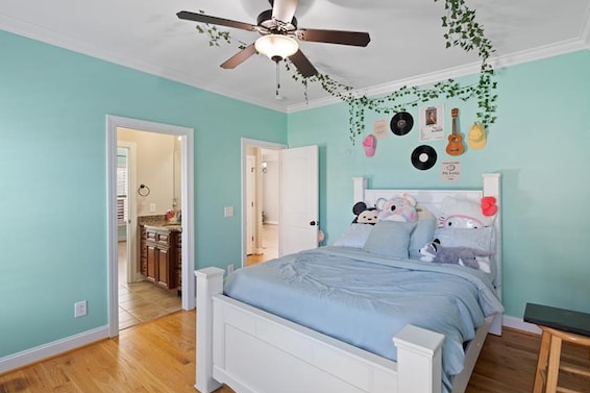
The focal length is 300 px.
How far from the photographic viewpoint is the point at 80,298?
110 inches

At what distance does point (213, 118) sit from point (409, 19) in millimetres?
2471

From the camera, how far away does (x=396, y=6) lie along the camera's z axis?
2.07 meters

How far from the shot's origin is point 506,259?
9.60 ft

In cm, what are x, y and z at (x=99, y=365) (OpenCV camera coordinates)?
(-154, 133, 250)

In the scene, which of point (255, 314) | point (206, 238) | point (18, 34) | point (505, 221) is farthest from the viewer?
point (206, 238)

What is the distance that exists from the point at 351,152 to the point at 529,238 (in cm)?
218

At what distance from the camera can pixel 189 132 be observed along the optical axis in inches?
138

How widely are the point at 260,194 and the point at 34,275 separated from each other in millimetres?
4305

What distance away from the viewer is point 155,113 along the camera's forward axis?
3242 millimetres

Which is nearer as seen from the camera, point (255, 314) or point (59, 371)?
point (255, 314)

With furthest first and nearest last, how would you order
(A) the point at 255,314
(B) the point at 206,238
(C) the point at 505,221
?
1. (B) the point at 206,238
2. (C) the point at 505,221
3. (A) the point at 255,314

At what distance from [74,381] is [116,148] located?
6.27 ft

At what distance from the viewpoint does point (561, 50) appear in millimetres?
2550

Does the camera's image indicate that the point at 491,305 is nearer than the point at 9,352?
Yes

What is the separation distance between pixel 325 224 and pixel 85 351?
2930 millimetres

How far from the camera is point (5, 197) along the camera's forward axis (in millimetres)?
2394

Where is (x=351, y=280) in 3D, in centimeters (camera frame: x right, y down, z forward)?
(39, 57, 203)

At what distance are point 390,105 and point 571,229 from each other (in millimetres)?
2213

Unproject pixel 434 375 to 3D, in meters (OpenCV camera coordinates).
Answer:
(0.54, 0.70, 1.17)

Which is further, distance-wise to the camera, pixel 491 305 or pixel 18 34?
pixel 18 34

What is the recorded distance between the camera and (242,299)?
209 cm

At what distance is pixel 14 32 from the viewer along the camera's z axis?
2.38 metres
